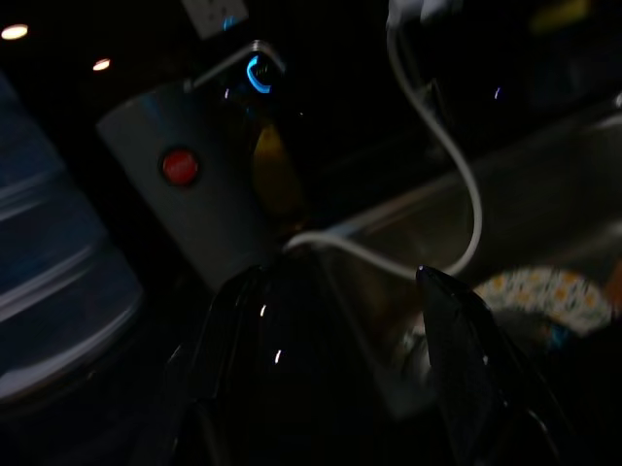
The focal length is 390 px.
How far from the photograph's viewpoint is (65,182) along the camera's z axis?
1.684 ft

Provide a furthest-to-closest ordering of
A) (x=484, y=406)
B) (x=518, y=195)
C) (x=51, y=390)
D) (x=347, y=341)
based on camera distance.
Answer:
(x=518, y=195) > (x=51, y=390) > (x=347, y=341) > (x=484, y=406)

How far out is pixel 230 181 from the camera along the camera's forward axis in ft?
1.525

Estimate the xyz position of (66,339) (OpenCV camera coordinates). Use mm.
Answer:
(-312, 136, 491)

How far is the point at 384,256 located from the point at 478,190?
17.0cm

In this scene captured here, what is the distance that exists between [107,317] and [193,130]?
0.911 feet

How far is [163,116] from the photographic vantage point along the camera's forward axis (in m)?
0.422

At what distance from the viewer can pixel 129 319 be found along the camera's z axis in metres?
0.519

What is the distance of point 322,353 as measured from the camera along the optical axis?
32.6cm

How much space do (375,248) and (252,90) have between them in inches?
11.54

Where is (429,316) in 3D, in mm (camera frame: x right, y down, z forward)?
(30, 22, 101)

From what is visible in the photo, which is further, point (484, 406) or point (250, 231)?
point (250, 231)

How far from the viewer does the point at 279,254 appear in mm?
516

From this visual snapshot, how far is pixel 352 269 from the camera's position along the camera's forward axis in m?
0.546

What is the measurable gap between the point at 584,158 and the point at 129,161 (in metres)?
0.630

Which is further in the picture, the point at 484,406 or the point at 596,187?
the point at 596,187

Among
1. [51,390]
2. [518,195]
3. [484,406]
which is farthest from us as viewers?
[518,195]

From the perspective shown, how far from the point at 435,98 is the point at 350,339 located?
1.314 ft

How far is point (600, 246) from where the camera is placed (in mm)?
582

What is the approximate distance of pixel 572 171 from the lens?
586mm

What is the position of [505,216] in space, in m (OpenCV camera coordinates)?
(0.295, -0.024, 0.591)

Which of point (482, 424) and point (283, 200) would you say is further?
point (283, 200)

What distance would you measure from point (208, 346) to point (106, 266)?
20.65 inches
